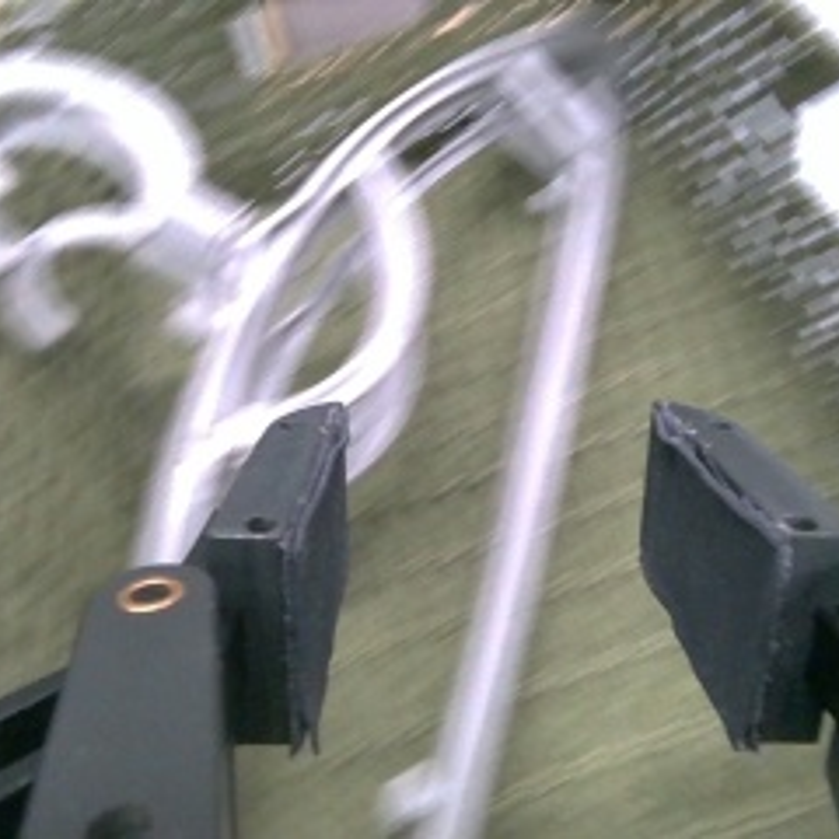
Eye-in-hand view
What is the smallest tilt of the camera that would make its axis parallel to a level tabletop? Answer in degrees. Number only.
57

